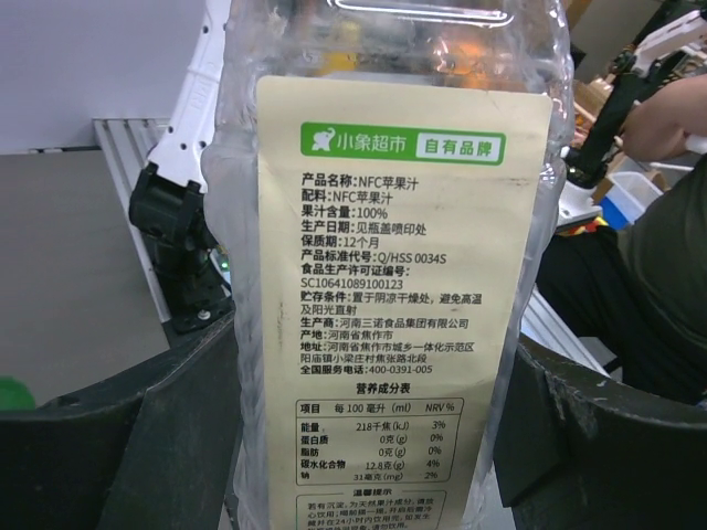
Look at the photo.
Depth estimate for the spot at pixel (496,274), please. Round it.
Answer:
Roughly 9 centimeters from the viewpoint.
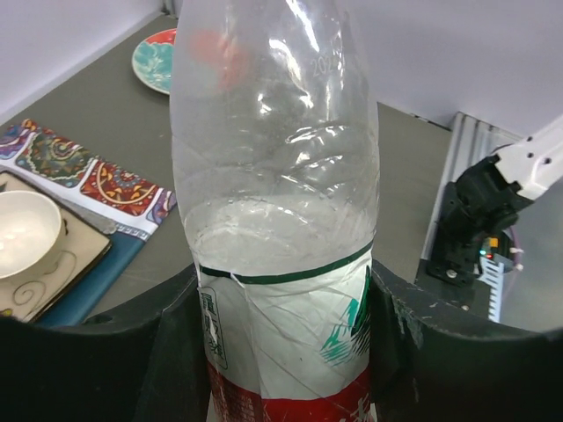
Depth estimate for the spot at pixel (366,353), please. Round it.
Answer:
Roughly 10 centimeters from the viewpoint.
